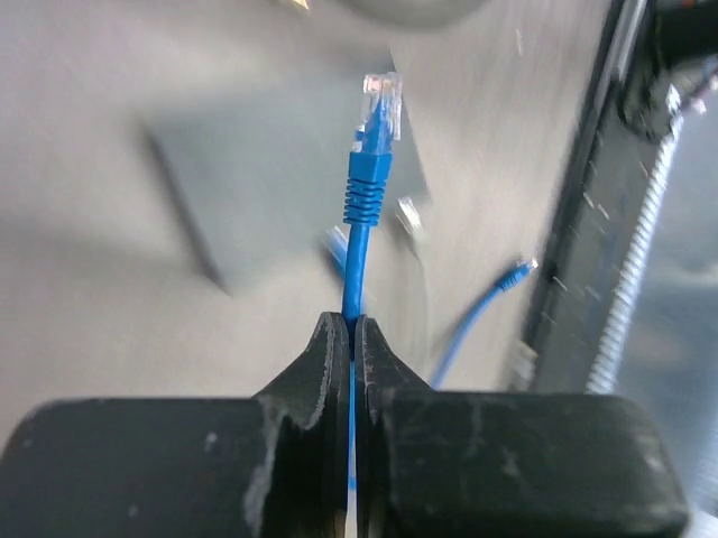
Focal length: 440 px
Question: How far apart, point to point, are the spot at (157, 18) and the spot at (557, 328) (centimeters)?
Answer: 42.3

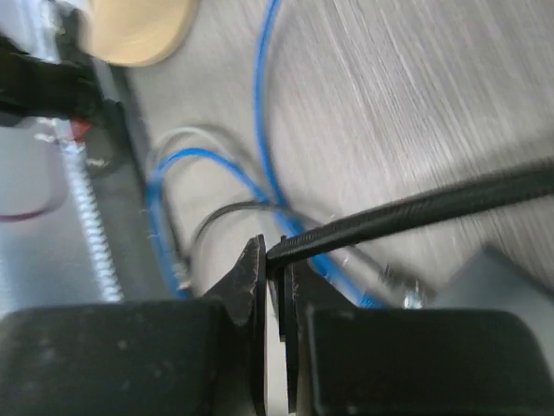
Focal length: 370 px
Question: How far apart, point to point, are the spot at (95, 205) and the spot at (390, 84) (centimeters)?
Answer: 37.2

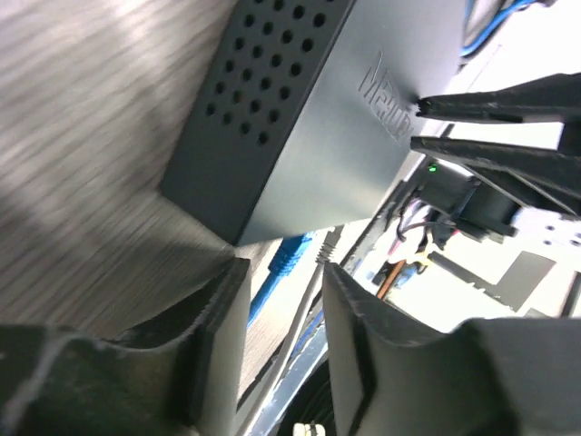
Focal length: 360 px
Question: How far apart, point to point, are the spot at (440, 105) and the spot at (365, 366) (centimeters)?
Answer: 12.4

